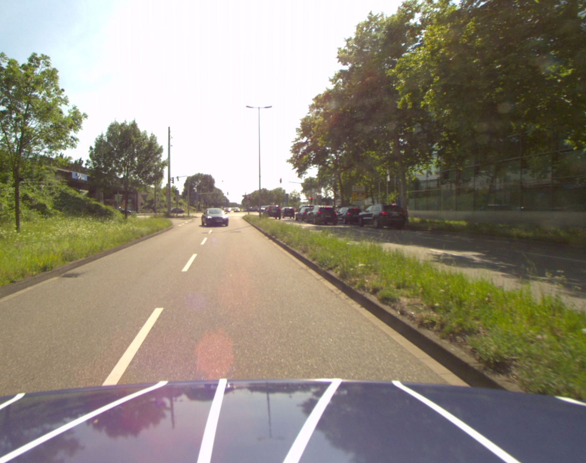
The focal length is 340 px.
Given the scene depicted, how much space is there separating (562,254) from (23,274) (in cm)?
1687

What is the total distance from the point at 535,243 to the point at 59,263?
1831 cm

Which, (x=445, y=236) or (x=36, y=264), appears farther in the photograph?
(x=445, y=236)

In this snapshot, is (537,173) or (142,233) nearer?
(142,233)

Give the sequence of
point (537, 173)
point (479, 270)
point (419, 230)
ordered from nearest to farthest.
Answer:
point (479, 270)
point (419, 230)
point (537, 173)

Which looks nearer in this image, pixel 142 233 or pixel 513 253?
pixel 513 253

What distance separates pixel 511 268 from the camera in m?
10.3

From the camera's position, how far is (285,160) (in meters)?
46.1

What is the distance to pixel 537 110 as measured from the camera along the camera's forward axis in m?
19.9

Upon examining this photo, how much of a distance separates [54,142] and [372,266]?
14585 mm

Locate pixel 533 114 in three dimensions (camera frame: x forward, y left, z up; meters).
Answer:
(17.98, -10.67, 5.48)

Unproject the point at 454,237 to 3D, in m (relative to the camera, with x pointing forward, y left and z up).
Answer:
(20.44, -8.23, -0.25)

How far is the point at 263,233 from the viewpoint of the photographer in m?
17.4

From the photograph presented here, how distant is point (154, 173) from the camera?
25673mm

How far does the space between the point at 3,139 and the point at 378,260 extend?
50.2 feet

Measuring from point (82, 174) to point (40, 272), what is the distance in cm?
4481

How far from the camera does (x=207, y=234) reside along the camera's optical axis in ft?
63.3

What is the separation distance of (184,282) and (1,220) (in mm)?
12599

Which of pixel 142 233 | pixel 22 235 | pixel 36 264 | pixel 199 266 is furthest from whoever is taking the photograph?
pixel 142 233

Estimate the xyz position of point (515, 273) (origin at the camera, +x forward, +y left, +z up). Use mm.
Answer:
(9482, -5092, -962)

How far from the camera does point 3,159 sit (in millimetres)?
10318

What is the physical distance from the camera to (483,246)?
53.5 ft

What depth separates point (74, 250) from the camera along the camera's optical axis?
904 cm
